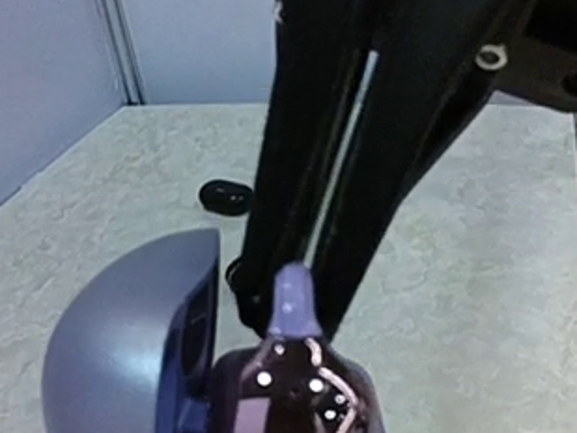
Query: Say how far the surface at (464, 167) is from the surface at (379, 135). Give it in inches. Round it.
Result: 25
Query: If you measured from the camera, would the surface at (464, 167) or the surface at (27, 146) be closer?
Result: surface at (464, 167)
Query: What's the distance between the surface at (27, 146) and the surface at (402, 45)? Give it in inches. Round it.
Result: 35
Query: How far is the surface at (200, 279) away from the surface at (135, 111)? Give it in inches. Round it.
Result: 38
